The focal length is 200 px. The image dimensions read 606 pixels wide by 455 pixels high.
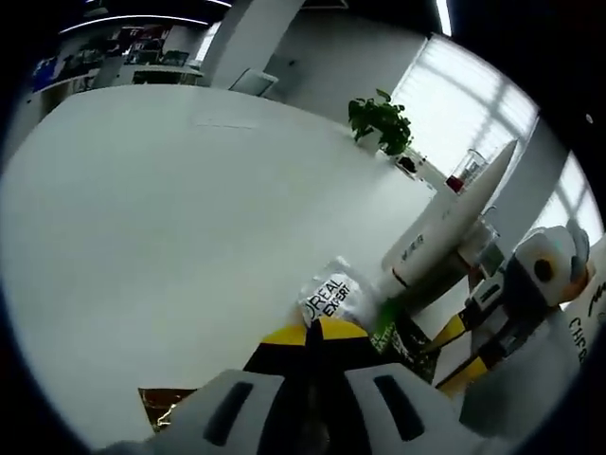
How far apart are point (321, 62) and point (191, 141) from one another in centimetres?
307.6

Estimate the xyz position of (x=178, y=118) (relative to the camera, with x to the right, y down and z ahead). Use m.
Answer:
(-0.252, -0.213, 0.289)

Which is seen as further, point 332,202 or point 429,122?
point 429,122

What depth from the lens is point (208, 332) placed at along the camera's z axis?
0.303ft

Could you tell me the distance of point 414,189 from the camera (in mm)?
770

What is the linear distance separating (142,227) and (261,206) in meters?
0.12

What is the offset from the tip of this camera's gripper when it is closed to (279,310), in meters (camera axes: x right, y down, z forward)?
(-0.016, 0.005, 0.000)

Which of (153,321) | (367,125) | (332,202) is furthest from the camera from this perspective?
(367,125)

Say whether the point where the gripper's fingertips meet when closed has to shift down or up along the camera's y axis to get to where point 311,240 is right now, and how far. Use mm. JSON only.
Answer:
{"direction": "up", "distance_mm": 37}

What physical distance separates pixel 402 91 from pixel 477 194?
2683 millimetres

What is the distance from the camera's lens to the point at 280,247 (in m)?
0.17

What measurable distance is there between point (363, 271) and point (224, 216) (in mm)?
144

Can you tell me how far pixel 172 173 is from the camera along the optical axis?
17.3cm

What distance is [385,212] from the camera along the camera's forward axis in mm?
358

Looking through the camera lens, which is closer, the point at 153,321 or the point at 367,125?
the point at 153,321

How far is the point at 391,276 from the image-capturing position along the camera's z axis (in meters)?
0.16

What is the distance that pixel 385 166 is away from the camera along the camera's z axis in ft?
2.74

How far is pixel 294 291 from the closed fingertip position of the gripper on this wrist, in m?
0.02

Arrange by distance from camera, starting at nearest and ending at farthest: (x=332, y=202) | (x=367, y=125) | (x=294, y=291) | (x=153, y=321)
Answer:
(x=153, y=321)
(x=294, y=291)
(x=332, y=202)
(x=367, y=125)

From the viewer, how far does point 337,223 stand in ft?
0.80

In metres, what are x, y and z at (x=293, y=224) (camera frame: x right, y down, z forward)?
(-0.015, -0.003, 0.203)

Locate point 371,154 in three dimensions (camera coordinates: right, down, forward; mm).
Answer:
(306, -343, 881)

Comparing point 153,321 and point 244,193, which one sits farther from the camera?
point 244,193

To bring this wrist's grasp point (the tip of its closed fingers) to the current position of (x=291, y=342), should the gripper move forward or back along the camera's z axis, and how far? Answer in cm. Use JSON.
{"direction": "back", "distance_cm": 4.2}

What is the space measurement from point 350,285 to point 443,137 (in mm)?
2570

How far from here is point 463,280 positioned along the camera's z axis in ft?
1.05

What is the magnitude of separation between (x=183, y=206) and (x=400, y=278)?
7.84 inches
